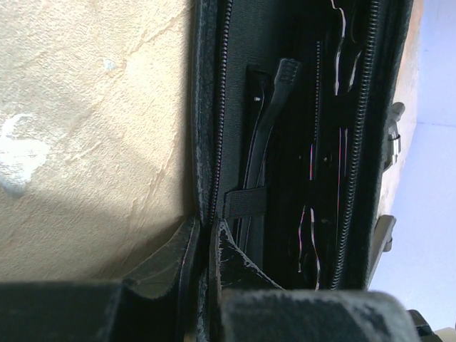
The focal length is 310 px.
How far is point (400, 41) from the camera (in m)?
0.125
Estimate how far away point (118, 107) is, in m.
0.106
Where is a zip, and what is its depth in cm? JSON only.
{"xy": [372, 37], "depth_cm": 12.6}
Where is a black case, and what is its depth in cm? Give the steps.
Position in the image: (336, 37)
Edges: (193, 144), (382, 144)
Apparent size = 382 − 193 = 189 px
True size ≈ 8.3 cm
Depth = focal length × true size ÷ apparent size = 310 × 8.3 ÷ 189 = 13.6 cm
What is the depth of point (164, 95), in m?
0.121
